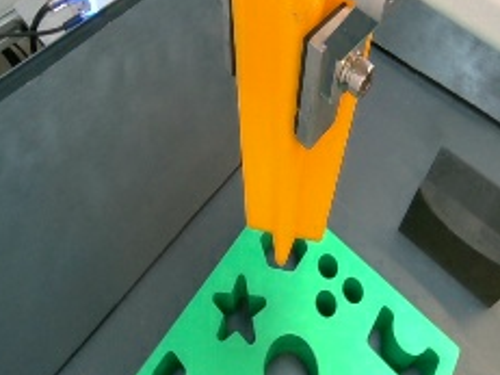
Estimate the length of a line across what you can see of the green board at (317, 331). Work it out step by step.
Physical span ≈ 27.0 cm
Endpoints: (169, 331), (438, 331)
Span in the image = 438 - 169 = 269 px
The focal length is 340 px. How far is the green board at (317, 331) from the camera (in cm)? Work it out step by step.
Depth = focal length * physical span / span in the image = 340 * 27.0 / 269 = 34.1 cm
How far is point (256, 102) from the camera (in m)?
0.156
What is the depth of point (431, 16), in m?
0.561
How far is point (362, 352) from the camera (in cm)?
32.9
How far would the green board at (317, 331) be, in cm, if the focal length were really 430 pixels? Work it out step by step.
Depth = focal length * physical span / span in the image = 430 * 27.0 / 269 = 43.2 cm
